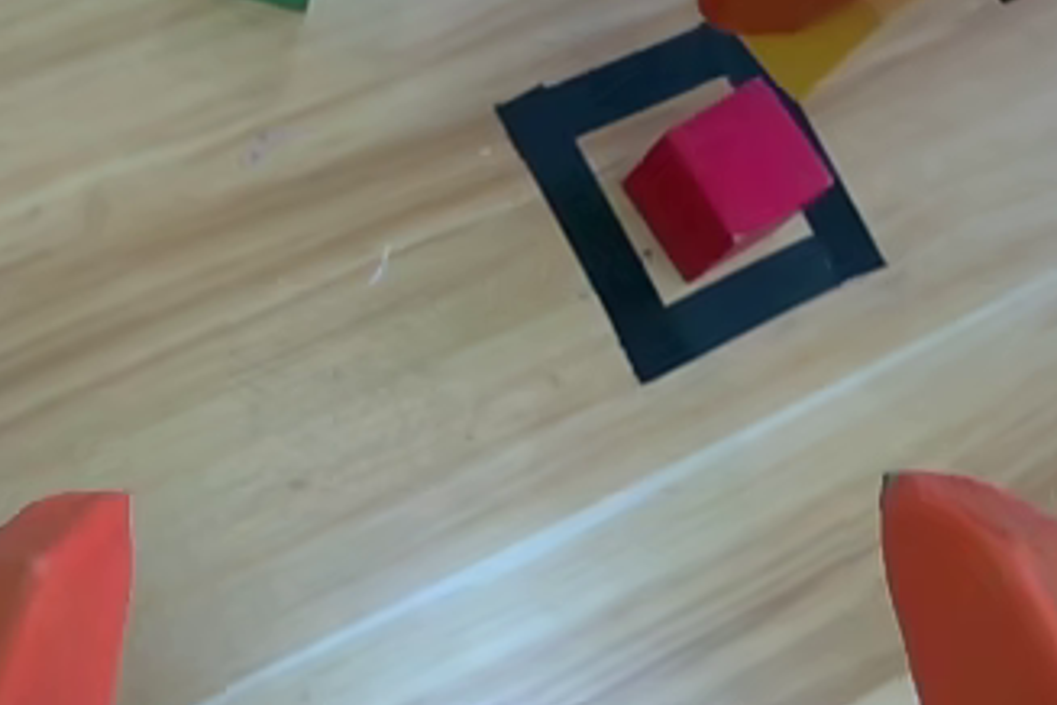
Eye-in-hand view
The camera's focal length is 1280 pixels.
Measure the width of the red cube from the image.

5.3 cm.

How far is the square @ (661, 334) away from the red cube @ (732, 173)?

5.6 cm.

